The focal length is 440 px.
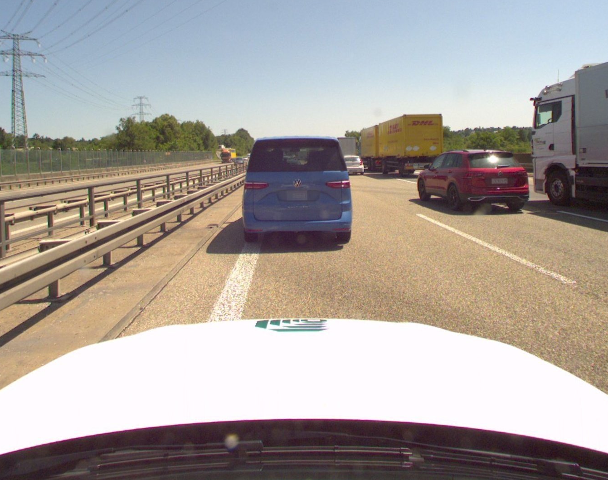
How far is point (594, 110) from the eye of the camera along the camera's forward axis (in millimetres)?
10933

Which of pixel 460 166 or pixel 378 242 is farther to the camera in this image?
pixel 460 166

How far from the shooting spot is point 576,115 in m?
11.4

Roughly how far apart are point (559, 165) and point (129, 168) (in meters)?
62.7

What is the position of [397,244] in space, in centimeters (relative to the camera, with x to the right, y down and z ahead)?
(155, 5, 758)

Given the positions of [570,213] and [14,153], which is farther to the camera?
[14,153]

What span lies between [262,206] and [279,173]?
0.60 m

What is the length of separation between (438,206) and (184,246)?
26.7 feet

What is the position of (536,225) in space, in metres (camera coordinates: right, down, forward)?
(4.75, -0.33, 9.37)

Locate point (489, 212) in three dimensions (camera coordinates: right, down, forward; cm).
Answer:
(468, -74, 1143)

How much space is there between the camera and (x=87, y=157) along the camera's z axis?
50.8 metres

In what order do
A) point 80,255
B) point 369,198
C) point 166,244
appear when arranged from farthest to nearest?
1. point 369,198
2. point 166,244
3. point 80,255

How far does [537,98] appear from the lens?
520 inches

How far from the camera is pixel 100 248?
4.82 metres

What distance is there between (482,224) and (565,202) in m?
4.57

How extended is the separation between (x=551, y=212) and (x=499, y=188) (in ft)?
4.61

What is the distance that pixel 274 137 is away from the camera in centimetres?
728

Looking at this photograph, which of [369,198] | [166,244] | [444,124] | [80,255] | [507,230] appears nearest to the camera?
[80,255]

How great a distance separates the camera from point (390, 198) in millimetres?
15507

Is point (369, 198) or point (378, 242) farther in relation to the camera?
point (369, 198)

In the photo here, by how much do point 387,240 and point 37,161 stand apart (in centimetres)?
4293

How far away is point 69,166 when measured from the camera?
4689cm

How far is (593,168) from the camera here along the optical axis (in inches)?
477
